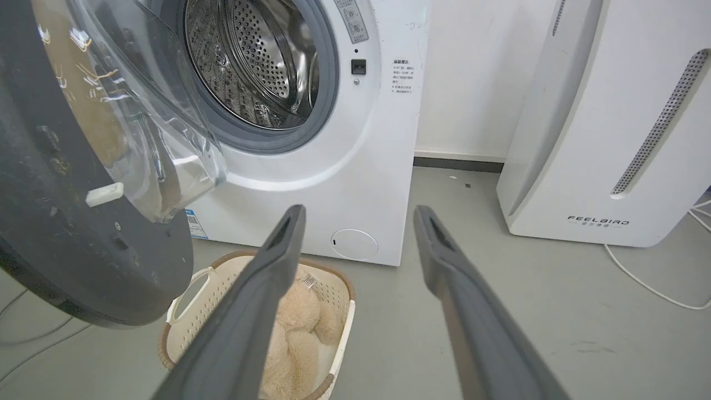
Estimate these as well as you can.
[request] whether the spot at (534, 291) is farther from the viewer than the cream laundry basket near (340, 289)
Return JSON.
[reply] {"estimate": true}
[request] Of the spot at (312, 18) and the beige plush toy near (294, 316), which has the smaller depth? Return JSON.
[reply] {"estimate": "spot at (312, 18)"}
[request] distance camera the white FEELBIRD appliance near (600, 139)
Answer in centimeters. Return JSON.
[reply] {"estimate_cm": 53.7}
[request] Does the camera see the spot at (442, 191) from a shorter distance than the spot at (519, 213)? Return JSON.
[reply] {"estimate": false}
